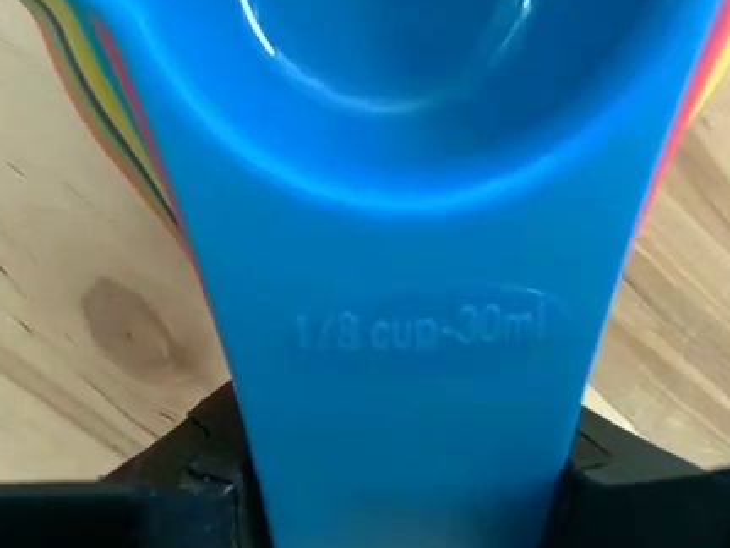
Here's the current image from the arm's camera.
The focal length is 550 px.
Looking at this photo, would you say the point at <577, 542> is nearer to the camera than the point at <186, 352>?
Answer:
yes
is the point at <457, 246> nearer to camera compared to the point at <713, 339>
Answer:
yes
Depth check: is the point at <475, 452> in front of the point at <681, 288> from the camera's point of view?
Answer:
yes
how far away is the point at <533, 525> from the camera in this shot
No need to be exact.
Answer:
7 centimetres
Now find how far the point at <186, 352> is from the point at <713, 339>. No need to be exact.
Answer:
13 centimetres
